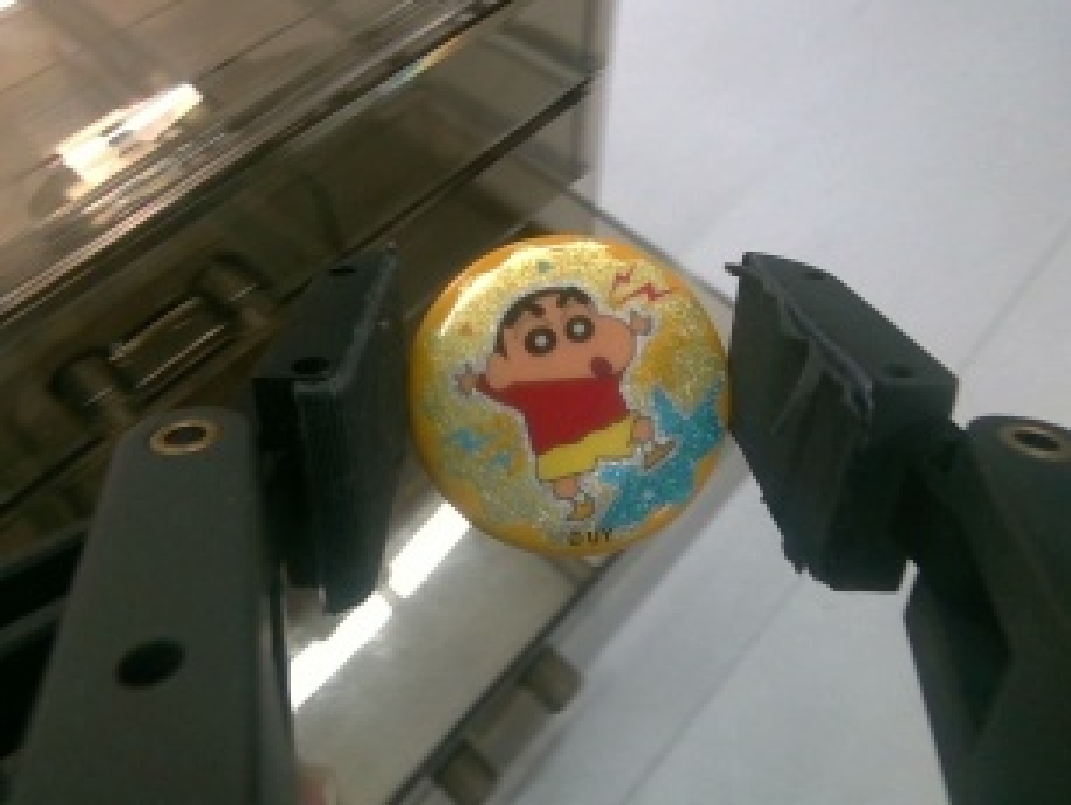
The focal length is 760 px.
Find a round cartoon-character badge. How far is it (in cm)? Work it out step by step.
Pixel: (565, 362)
Edge pixels: (568, 236), (568, 554)
Apparent size = 554 − 236 = 318 px
True size ≈ 4.1 cm
Depth = focal length × true size ÷ apparent size = 760 × 4.1 ÷ 318 = 9.8 cm
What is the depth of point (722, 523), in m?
0.188
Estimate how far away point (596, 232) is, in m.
0.217
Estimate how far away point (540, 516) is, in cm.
9.5
